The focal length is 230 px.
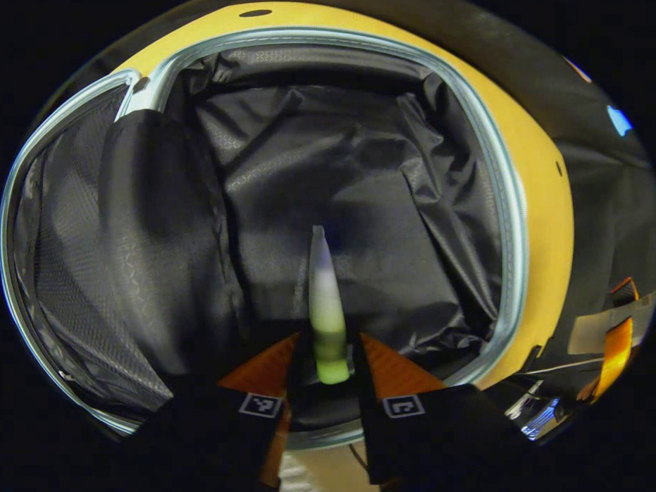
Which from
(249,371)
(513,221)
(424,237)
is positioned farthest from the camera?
(424,237)

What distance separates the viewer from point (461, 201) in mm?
165

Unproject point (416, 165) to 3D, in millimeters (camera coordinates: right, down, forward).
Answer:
(74, -76, 168)

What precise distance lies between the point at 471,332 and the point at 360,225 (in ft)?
0.517

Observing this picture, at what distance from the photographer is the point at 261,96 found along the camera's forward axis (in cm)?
13.0

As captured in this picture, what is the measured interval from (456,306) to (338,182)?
0.167 meters

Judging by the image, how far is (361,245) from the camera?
0.162 metres

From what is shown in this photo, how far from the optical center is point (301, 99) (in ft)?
0.456

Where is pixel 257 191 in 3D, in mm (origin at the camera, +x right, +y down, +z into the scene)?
(-46, -40, 138)

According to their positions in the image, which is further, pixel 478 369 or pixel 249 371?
pixel 478 369

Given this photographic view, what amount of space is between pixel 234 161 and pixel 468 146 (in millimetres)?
180

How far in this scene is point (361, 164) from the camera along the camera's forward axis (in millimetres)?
156

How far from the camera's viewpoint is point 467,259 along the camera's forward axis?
16.8 cm

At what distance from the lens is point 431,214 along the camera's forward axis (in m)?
0.178

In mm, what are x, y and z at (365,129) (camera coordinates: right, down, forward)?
(29, -103, 152)

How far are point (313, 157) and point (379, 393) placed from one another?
0.158 meters

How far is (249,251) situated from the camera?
139mm

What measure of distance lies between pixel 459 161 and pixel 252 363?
8.53 inches

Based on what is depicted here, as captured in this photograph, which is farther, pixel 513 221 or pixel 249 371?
pixel 513 221

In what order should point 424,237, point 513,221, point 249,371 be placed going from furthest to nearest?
point 424,237
point 513,221
point 249,371

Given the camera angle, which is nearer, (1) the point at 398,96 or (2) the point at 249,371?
(2) the point at 249,371

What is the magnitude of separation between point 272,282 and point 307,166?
0.302ft

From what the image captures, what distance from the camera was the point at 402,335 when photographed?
0.558ft
